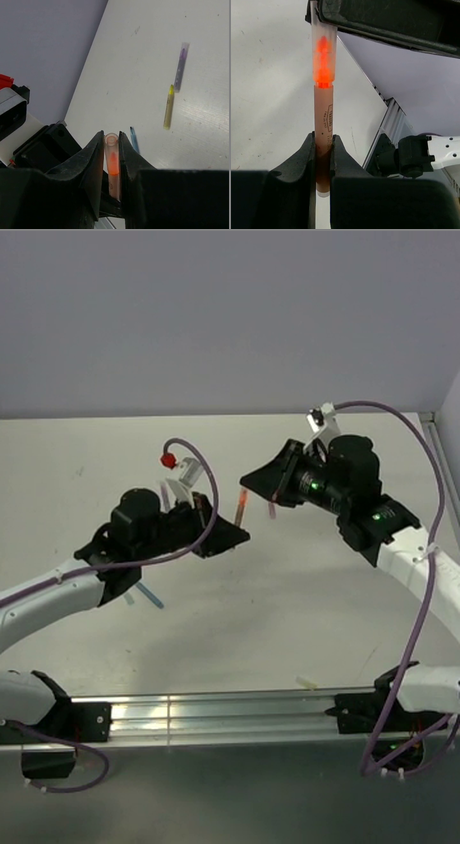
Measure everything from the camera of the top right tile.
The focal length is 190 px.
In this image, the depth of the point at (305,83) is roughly forty-four centimetres.
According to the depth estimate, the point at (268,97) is thirty-seven centimetres from the camera.
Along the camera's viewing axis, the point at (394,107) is seventy-three centimetres out.
